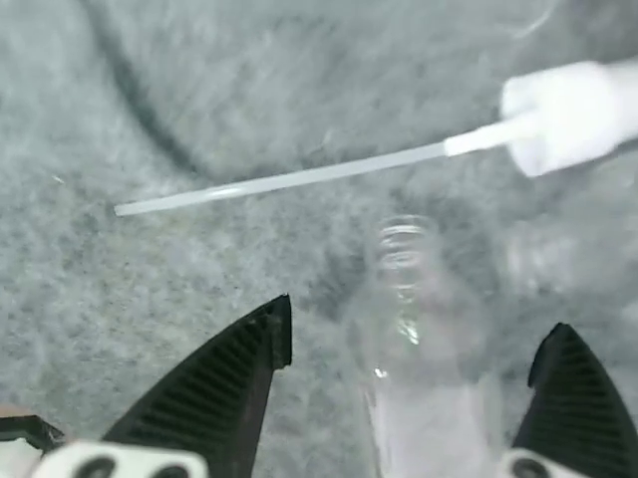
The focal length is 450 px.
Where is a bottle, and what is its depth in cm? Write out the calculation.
Pixel: (429, 387)
Edge pixels: (354, 358), (489, 340)
Apparent size = √((489 − 354)² + (358 − 340)²) = 136 px
Actual size ≈ 4.3 cm
Depth = focal length × actual size ÷ apparent size = 450 × 4.3 ÷ 136 = 14.2 cm
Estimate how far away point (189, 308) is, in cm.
13.8
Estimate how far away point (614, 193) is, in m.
0.126
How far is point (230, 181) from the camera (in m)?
0.123
